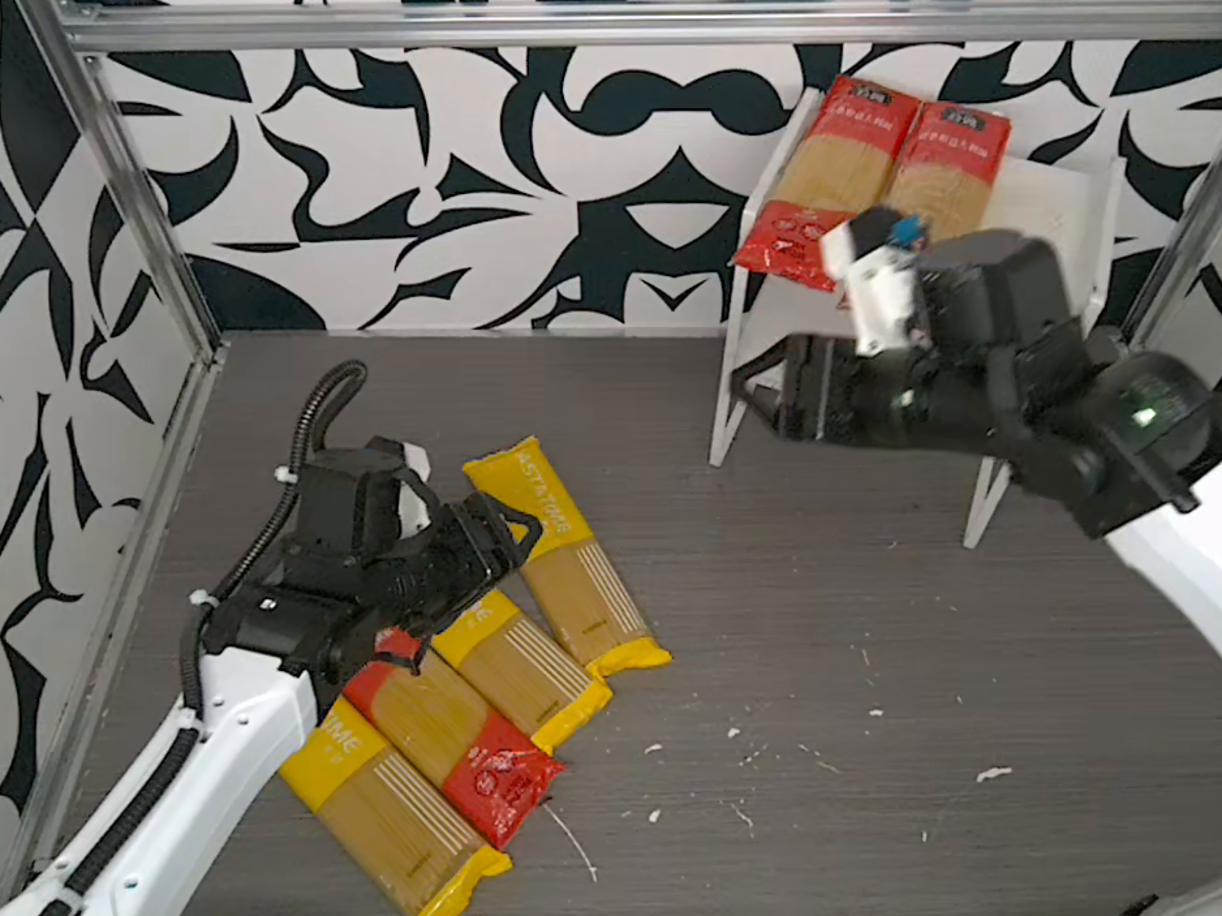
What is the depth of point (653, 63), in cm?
101.4
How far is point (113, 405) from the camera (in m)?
1.086
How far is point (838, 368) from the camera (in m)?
0.584
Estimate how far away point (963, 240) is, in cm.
51.2
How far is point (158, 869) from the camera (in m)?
0.452
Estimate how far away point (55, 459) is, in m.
0.969
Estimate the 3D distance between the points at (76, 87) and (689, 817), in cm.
92.6
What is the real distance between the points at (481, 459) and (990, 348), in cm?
68.6
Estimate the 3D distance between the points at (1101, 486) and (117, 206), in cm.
105.0
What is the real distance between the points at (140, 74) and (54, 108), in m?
0.091
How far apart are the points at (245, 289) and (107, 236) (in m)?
0.164
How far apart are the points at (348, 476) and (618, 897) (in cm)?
45.1
